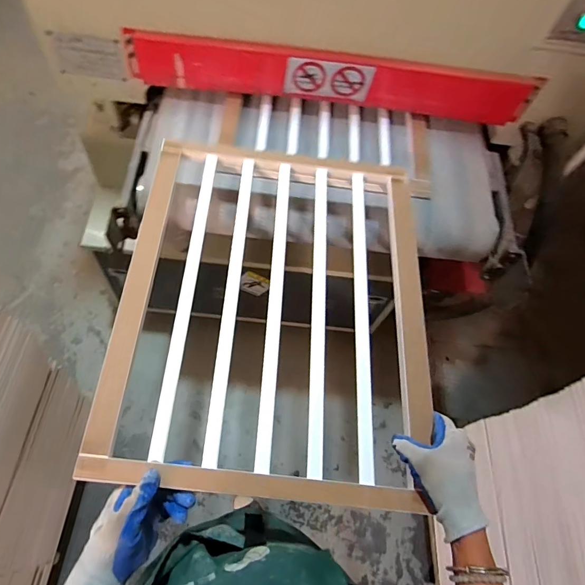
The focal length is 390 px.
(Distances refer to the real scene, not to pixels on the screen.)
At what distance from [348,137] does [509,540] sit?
1.069m

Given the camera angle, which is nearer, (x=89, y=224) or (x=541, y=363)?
(x=89, y=224)

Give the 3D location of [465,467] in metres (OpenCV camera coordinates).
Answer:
(0.203, 0.213, 0.467)

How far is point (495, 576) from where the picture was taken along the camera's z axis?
40.6 cm

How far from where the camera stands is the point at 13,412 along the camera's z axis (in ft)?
2.385

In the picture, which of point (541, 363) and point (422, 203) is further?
point (541, 363)

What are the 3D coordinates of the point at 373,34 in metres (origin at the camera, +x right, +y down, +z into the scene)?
(0.170, -0.570, 0.992)

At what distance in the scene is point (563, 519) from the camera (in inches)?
32.18

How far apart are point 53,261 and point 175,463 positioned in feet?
5.285

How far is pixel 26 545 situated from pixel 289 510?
84.3 centimetres

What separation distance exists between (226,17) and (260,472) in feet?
3.119

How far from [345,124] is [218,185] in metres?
0.367

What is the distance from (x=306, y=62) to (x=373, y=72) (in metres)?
0.147

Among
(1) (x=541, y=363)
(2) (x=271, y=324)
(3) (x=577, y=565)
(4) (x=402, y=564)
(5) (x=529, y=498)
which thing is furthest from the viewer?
(1) (x=541, y=363)

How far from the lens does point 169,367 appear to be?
52.5cm

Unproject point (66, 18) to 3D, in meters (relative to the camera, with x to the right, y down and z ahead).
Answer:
(-0.484, -0.567, 0.853)

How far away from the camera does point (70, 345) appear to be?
1.551 meters

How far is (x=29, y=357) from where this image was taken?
30.04 inches

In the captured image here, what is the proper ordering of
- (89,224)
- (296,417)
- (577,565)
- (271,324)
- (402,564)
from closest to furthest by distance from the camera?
(296,417), (271,324), (577,565), (89,224), (402,564)

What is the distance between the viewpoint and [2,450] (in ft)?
2.282

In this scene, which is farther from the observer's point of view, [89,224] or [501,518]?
[89,224]

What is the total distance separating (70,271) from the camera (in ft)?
5.389

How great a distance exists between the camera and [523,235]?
1.190m
